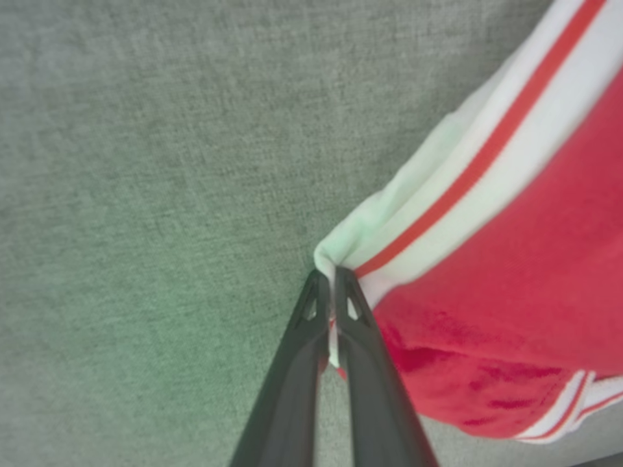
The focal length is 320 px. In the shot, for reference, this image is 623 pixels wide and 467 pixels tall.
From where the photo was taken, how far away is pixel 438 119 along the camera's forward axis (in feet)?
0.234

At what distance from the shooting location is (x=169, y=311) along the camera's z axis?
3.62 inches

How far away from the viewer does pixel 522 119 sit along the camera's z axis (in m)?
0.070

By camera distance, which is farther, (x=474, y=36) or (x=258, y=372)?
(x=258, y=372)

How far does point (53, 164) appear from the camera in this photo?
2.96 inches

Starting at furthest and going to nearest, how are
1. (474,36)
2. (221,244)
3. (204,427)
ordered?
(204,427), (221,244), (474,36)

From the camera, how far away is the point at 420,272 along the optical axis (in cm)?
8.6

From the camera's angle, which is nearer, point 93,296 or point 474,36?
point 474,36

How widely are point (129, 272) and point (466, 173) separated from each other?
8.9cm

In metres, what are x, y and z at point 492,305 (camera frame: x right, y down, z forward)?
(0.052, 0.021, 0.088)

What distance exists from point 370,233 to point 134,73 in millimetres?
64

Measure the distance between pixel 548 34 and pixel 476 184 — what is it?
0.036 m

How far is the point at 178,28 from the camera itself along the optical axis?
6.5 cm

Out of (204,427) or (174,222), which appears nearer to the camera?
(174,222)

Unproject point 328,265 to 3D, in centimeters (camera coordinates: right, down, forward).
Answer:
(0.5, 0.9, 8.6)

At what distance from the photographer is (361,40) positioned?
6.5 centimetres

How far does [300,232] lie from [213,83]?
39 mm

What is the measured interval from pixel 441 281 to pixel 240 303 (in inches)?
2.22

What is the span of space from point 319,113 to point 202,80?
0.085 ft

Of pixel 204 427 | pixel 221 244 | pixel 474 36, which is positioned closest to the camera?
pixel 474 36

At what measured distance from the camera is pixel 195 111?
2.80 inches

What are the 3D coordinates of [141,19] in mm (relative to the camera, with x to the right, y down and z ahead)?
(-34, -43, 64)

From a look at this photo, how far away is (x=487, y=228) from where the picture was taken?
0.259 ft
